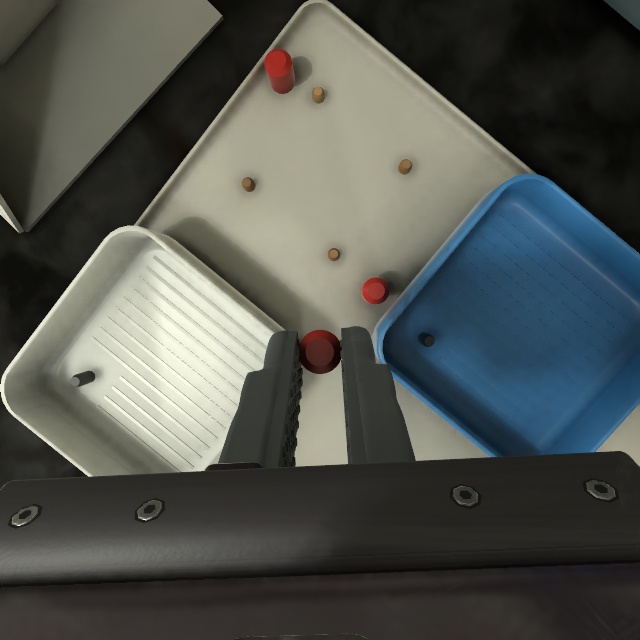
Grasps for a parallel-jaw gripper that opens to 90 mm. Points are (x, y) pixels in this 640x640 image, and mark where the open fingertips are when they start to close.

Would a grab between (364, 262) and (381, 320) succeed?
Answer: Yes

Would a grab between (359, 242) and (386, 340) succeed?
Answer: Yes

